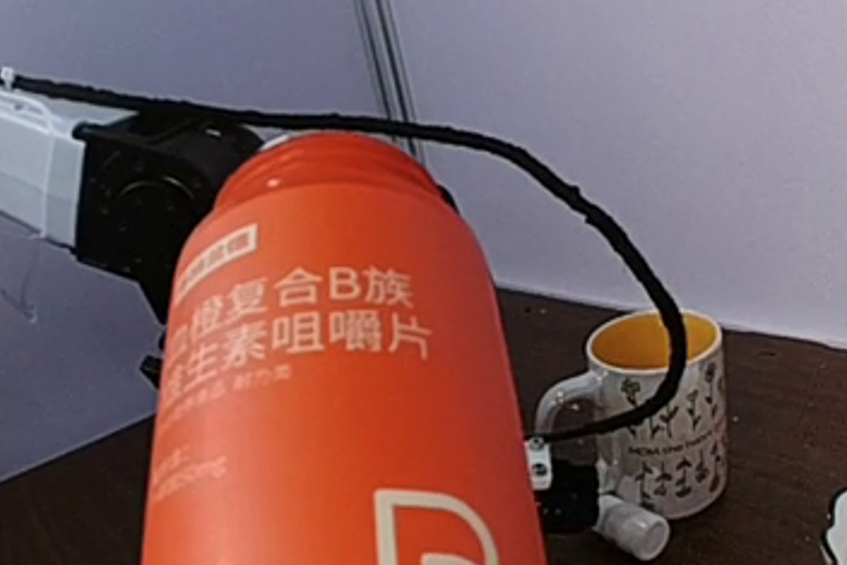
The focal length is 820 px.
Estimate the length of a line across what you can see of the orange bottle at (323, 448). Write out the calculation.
Actual size ≈ 4.6 cm
Endpoints: (155, 448), (523, 448)
Size in pixels = 523 - 155 = 368 px
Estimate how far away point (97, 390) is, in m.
0.856
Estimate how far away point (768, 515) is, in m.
0.440
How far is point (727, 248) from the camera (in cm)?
71.2
